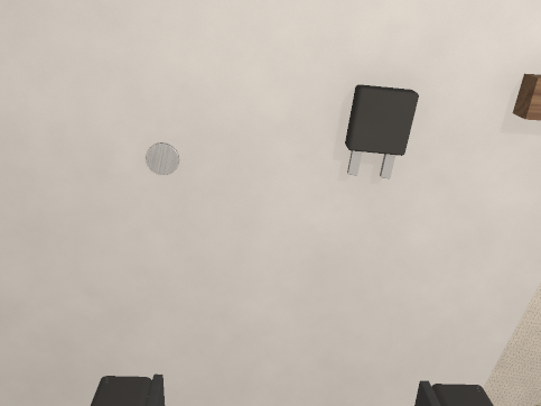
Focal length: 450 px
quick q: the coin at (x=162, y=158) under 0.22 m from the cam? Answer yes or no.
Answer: no
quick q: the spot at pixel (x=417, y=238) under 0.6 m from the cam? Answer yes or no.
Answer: yes
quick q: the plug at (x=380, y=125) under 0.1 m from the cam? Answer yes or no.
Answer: no
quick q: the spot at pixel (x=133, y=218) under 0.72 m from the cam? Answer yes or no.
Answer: yes
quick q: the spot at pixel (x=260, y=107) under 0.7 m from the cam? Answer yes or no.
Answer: yes
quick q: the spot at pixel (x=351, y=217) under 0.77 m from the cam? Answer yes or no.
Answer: yes
